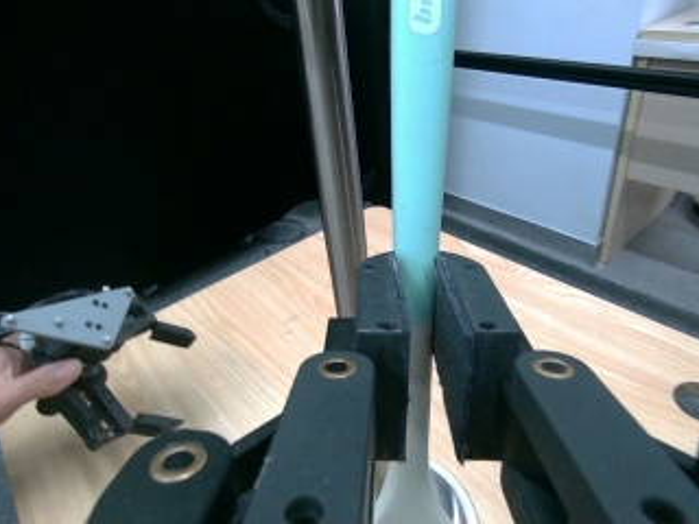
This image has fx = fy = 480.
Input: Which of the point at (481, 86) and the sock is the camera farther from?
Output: not in the image
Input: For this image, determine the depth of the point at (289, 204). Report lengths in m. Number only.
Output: 1.9
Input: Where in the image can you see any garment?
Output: can't see any garment
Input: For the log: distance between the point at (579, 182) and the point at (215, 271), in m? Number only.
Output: 1.3
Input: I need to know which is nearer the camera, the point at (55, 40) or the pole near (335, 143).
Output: pole near (335, 143)
